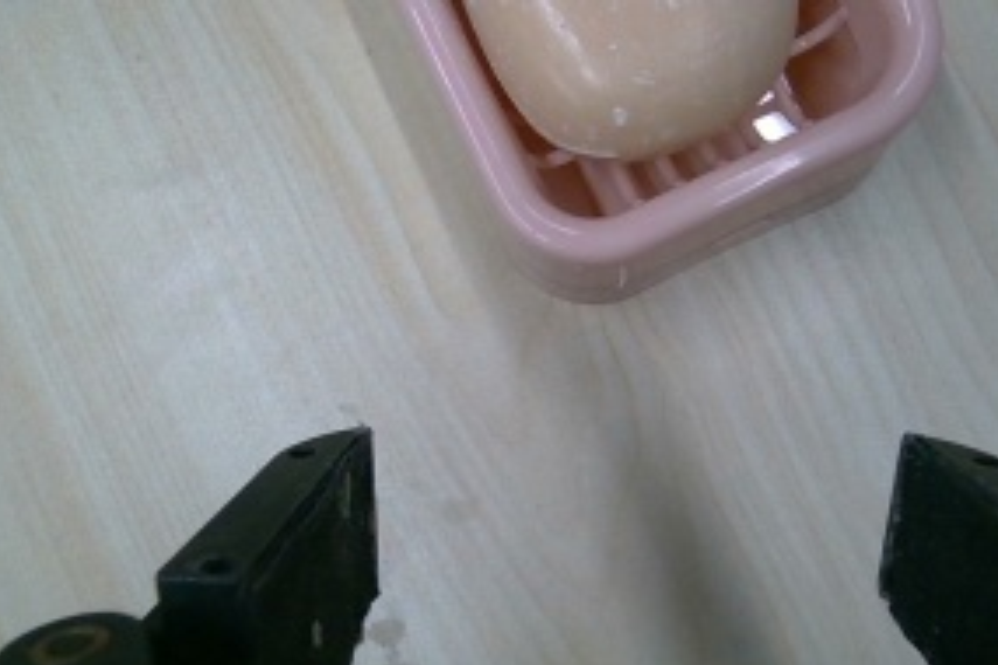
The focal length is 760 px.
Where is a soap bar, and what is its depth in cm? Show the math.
Position in the image: (632, 75)
Opposite edges: (499, 80), (775, 80)
Size in pixels = 775 − 499 = 276 px
True size ≈ 4.7 cm
Distance from the camera = focal length × true size / size in pixels = 760 × 4.7 / 276 = 12.9 cm
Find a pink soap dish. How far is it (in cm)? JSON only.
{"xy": [611, 222], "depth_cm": 13.2}
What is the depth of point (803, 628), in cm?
16.3
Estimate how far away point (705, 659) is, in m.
0.164
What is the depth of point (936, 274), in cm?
16.2
